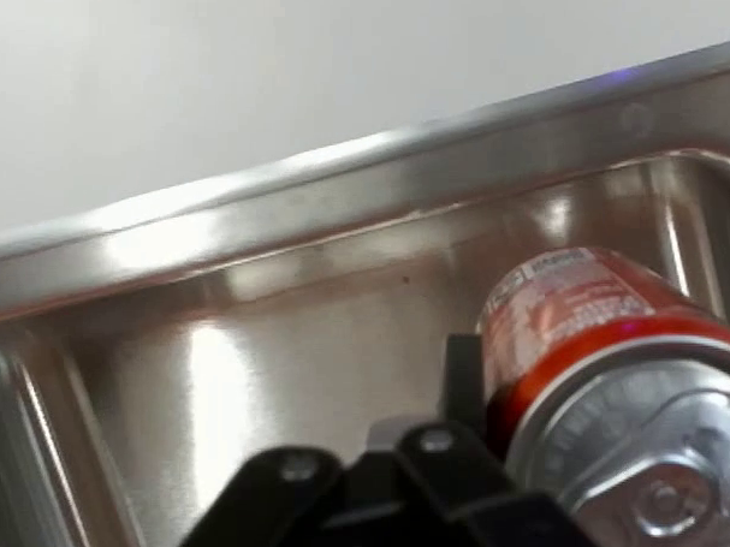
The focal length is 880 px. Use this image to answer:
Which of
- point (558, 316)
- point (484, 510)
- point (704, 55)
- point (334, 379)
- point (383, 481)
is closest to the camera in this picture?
point (484, 510)

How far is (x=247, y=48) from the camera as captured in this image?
1.141ft

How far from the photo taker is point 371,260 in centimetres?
44.3

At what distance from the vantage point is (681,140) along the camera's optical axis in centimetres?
31.9

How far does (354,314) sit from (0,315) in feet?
0.521

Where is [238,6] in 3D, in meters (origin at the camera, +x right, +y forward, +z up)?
(-0.047, 0.346, 0.101)

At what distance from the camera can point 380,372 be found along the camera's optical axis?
454 millimetres

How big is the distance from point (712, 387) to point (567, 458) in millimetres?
26

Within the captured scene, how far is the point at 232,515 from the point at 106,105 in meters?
0.282

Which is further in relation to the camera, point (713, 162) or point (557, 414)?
point (713, 162)

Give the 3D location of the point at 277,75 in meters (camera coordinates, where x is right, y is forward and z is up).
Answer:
(-0.033, 0.348, 0.076)

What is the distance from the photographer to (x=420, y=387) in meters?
0.452

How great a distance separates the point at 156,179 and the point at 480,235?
149mm

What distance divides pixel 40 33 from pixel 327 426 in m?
0.227

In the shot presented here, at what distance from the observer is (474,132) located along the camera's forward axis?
1.092ft

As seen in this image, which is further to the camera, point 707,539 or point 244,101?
point 244,101

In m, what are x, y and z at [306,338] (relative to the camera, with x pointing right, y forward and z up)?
(-0.029, 0.457, -0.033)

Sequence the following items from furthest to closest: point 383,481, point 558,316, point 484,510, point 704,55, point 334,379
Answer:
point 334,379
point 704,55
point 558,316
point 383,481
point 484,510

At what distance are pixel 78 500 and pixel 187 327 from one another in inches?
4.48

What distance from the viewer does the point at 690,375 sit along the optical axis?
0.444ft

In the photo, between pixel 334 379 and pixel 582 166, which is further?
pixel 334 379

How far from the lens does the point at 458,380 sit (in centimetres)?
14.3

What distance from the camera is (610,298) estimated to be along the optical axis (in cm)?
15.6
